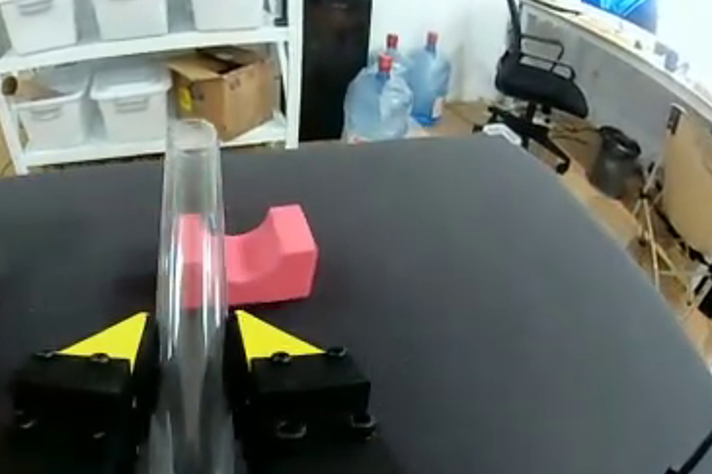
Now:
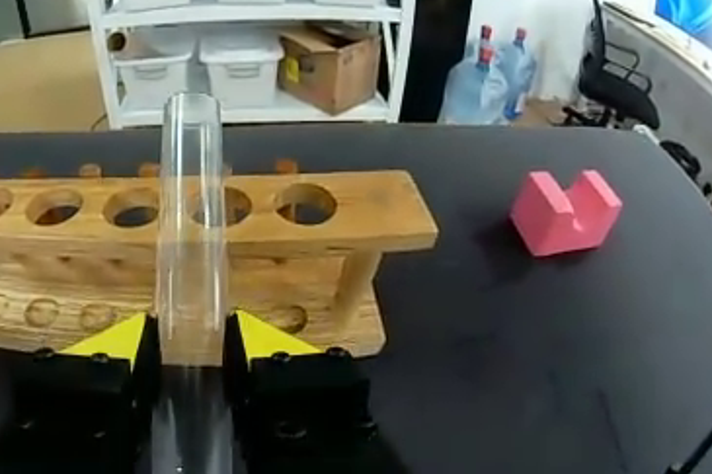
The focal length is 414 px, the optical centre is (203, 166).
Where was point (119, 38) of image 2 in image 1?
[12, 82]
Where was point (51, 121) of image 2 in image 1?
out of view
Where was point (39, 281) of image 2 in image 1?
out of view
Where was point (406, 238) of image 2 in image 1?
out of view
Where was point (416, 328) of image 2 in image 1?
out of view
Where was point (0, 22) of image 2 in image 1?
out of view
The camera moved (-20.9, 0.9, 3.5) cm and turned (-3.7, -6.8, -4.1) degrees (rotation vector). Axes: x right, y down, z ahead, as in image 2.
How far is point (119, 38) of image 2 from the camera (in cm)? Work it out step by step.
In image 1: (12, 82)
Lens distortion: too large to triangulate
Depth by eye ≈ 140.5 cm
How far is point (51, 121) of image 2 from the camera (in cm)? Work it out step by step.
In image 1: out of view, so can't triangulate
Depth by eye ≈ 199.6 cm
